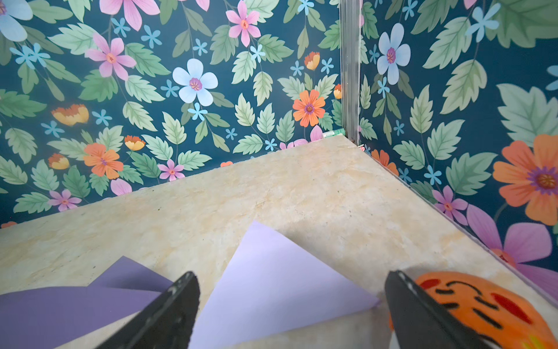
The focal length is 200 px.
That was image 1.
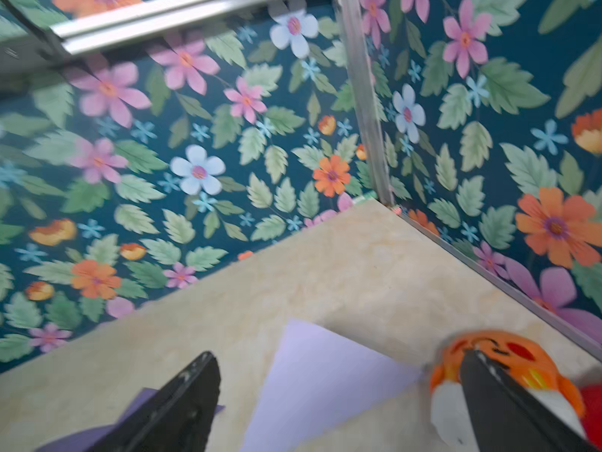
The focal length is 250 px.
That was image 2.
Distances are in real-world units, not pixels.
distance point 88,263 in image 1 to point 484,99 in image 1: 59.2 centimeters
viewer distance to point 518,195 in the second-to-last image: 22.1 centimeters
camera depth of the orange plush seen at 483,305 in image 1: 12.3 centimeters
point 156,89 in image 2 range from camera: 42.5 centimeters
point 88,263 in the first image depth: 30.8 centimeters
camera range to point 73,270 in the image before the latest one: 30.2 centimeters
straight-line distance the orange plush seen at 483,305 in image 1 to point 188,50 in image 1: 49.8 centimeters
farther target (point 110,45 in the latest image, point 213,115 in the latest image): point 213,115 in the latest image
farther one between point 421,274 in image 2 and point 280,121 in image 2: point 280,121 in image 2
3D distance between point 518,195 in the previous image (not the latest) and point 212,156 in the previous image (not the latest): 51.8 centimeters
